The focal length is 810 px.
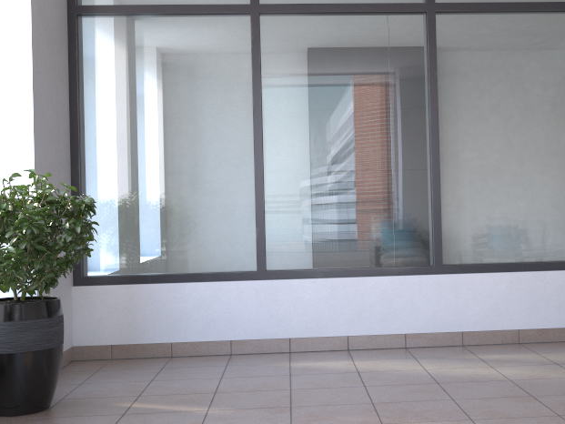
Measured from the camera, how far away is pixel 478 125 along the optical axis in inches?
221

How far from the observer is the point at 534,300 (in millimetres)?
5540

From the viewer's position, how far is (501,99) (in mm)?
5618

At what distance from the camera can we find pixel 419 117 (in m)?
5.62

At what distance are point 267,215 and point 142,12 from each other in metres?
1.63

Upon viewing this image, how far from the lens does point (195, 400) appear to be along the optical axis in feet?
13.7

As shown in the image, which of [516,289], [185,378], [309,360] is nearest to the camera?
[185,378]

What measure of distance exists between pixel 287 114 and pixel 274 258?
1.01m

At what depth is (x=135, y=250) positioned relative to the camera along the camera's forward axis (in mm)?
5624

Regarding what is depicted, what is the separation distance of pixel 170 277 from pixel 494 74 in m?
2.68

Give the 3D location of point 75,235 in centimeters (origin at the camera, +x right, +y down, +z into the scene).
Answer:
(-102, 11, 410)

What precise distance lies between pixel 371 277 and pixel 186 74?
1899 millimetres

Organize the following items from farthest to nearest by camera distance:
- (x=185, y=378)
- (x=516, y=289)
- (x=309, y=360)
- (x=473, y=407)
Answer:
(x=516, y=289)
(x=309, y=360)
(x=185, y=378)
(x=473, y=407)

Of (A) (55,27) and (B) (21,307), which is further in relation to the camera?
(A) (55,27)

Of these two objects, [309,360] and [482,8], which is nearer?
[309,360]

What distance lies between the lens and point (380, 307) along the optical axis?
218 inches

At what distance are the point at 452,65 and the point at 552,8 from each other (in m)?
0.83

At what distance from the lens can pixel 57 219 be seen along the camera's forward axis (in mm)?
4091

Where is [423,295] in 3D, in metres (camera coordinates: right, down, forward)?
(0.98, 0.58, 5.54)

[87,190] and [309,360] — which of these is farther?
[87,190]

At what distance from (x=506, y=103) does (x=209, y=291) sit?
2.46 metres

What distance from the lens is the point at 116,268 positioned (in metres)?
5.62

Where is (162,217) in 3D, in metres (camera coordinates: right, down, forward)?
(-0.82, 0.04, 5.62)
